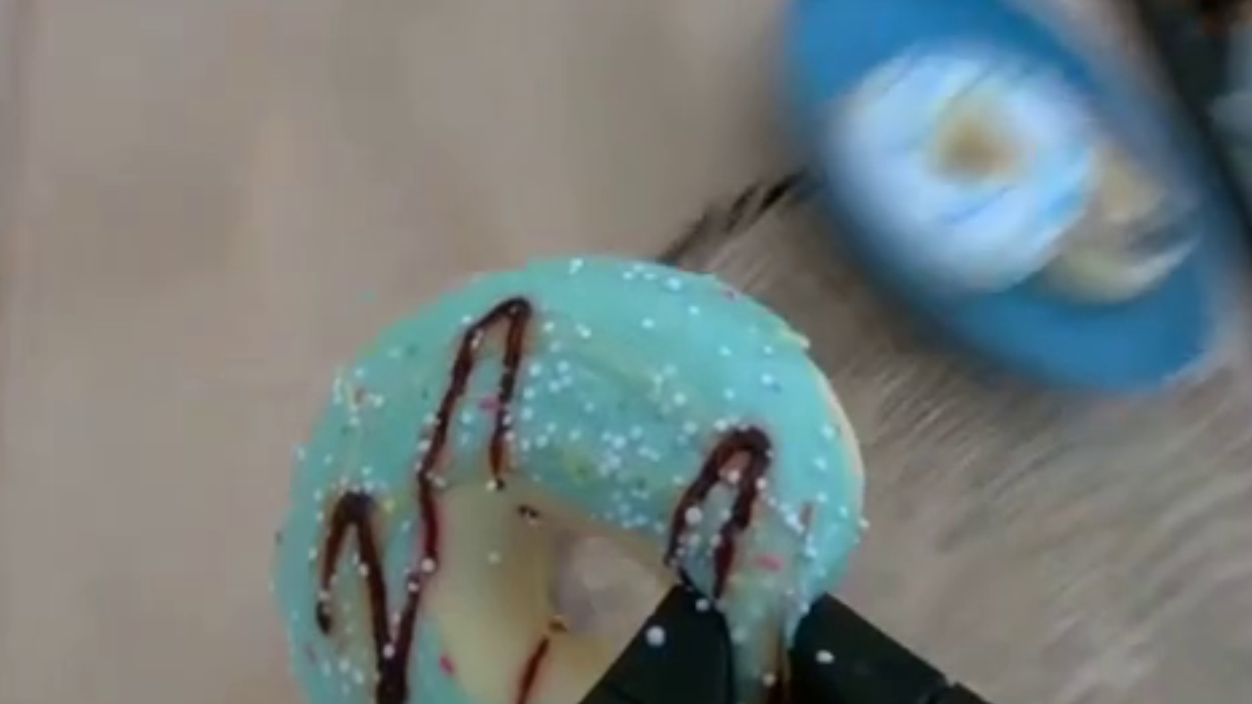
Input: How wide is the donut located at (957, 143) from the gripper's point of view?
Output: 78 millimeters
